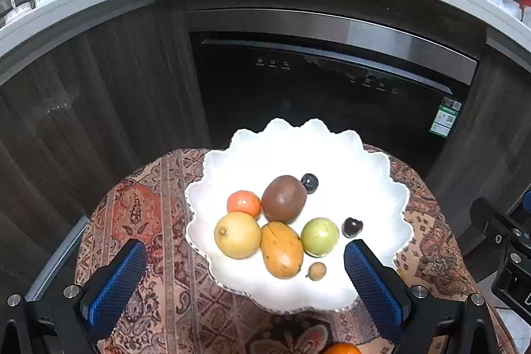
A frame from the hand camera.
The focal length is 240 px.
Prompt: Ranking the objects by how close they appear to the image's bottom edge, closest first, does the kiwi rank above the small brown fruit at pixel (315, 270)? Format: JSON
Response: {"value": "no"}

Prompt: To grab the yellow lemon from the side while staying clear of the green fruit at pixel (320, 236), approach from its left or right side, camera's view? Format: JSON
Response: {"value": "left"}

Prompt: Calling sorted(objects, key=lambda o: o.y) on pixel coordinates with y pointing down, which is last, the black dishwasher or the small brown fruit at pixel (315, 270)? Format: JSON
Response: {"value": "the small brown fruit"}

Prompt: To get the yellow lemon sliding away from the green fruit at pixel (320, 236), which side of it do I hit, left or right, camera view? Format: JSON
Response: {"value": "right"}

